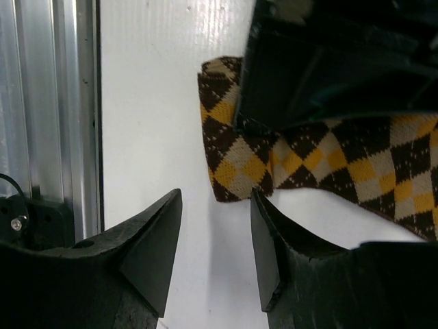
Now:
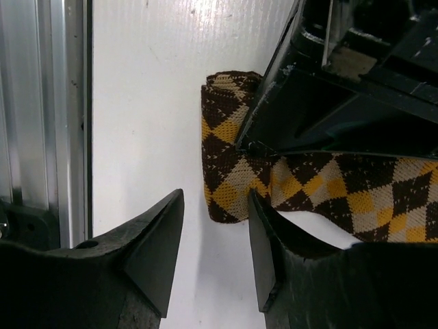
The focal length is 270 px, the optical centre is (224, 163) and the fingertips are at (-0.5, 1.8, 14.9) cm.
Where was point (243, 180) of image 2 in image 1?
[242, 157]
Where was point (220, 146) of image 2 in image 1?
[217, 127]
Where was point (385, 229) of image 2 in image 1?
[391, 197]
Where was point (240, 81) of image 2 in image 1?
[230, 63]
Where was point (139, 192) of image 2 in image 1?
[147, 181]
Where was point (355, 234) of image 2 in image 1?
[360, 204]
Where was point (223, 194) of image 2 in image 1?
[223, 172]
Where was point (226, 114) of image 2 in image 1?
[219, 96]
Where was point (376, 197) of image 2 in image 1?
[376, 163]
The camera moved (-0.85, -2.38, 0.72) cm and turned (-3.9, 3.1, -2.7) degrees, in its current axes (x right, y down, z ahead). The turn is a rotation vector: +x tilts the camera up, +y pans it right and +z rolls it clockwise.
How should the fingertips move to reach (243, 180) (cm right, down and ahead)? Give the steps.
Same point in image 1: (242, 157)
Lens distortion: small
Without the rotation = (242, 157) rotated by (3.9, -3.1, 2.7) degrees = (228, 139)
Parallax in y = 139 - 180 = -41 px
Pixels from centre = 139 - 163 = -24 px
Depth = (focal length * move down - pixels from centre * move ahead) / parallax = (270 * (-2.38) - (-24) * 0.72) / (-41) = (-642.6 - (-17.28)) / (-41) = -625.32 / (-41) = 15.3 cm
Right of the camera = (x - centre x) * depth / focal length = (243 - 224) * 15.3 / 270 = 1.1 cm
Down from the camera = (y - centre y) * depth / focal length = (180 - 163) * 15.3 / 270 = 1.0 cm
Offset = (right, down, depth) - fingertips = (1.1, 1.0, 15.3) - (-0.5, 1.8, 14.9) = (1.6, -0.8, 0.4) cm
Between the fingers? maybe
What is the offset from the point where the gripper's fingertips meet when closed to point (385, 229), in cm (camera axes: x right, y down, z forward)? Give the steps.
Same point in image 1: (391, 197)
Lens distortion: small
Without the rotation = (391, 197) rotated by (3.9, -3.1, 2.7) degrees = (369, 185)
Parallax in y = 185 - 229 = -44 px
Pixels from centre = 185 - 163 = 22 px
Depth = (focal length * move down - pixels from centre * move ahead) / parallax = (270 * (-2.38) - 22 * 0.72) / (-44) = (-642.6 - 15.84) / (-44) = -658.44 / (-44) = 15.0 cm
Right of the camera ~ 9.1 cm
Down from the camera ~ 3.8 cm
Offset = (right, down, depth) - fingertips = (9.1, 3.8, 15.0) - (-0.5, 1.8, 14.9) = (9.6, 2.0, 0.1) cm
Between the fingers? no
